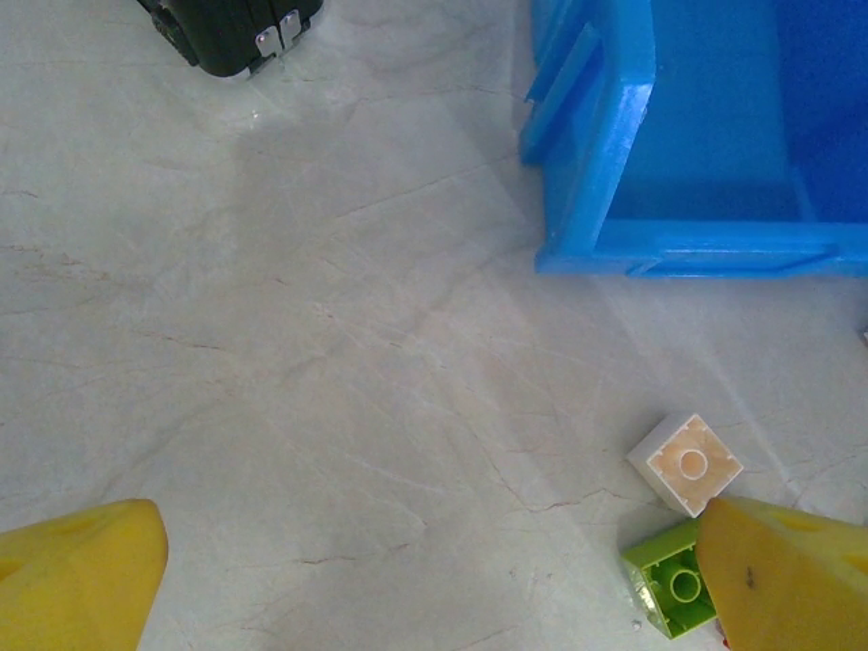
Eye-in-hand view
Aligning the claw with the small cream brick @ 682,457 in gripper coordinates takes 11.0 centimetres right and 7.8 centimetres down.
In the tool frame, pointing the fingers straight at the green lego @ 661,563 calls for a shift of 10.0 centimetres right and 11.8 centimetres down.
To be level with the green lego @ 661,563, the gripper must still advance 9.0 centimetres.
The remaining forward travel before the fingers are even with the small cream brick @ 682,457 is 11.1 centimetres.
